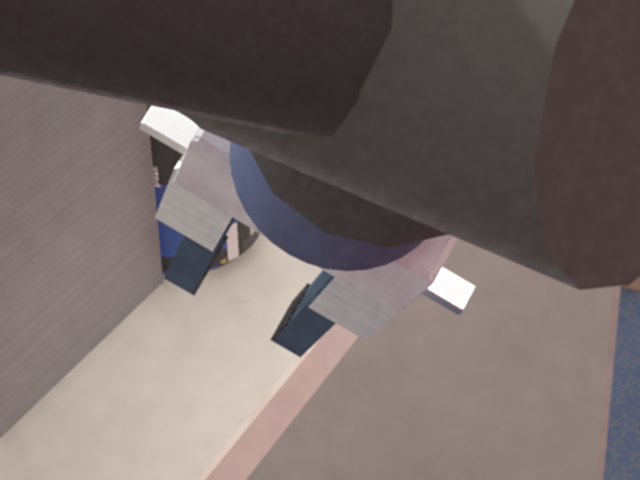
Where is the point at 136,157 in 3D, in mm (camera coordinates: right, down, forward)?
(-80, -36, 726)

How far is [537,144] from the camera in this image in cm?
27.7

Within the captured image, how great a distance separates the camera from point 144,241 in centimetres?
74.9

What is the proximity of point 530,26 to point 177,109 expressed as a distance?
0.073 meters

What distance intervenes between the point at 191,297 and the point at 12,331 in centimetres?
11.5

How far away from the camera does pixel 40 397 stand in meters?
0.701

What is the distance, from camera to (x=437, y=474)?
4.547 feet

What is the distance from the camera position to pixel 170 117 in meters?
0.482

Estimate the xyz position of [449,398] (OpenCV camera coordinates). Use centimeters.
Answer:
(10.4, 12.8, 133.7)

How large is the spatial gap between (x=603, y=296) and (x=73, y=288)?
0.602 metres

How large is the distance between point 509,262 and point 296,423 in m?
0.287

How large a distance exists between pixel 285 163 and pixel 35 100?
31.9 cm

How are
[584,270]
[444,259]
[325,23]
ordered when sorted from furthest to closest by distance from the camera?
[444,259] > [584,270] > [325,23]

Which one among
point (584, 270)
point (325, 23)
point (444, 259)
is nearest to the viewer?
point (325, 23)

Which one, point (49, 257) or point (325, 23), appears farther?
point (49, 257)

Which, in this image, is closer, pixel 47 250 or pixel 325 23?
pixel 325 23

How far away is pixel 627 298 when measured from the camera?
2.242 meters

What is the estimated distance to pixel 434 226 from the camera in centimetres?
32.5

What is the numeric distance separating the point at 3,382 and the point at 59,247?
6.0 cm

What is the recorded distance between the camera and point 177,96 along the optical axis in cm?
29.6

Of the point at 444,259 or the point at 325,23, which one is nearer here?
the point at 325,23

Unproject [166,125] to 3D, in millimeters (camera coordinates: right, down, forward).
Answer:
(-45, -33, 481)

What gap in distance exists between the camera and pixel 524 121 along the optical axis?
27.7cm
